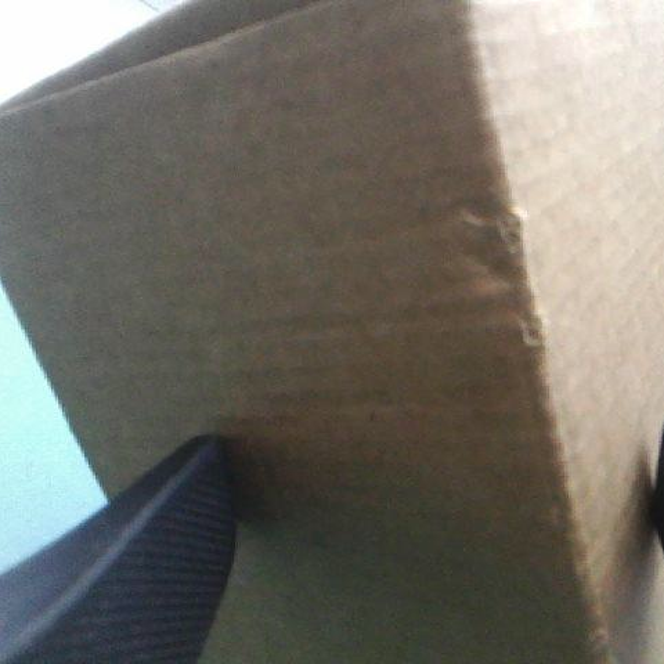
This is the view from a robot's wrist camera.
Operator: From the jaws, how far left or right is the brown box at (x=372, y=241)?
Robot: left by 1.0 cm
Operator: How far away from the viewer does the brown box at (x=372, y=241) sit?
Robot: 8.9 cm
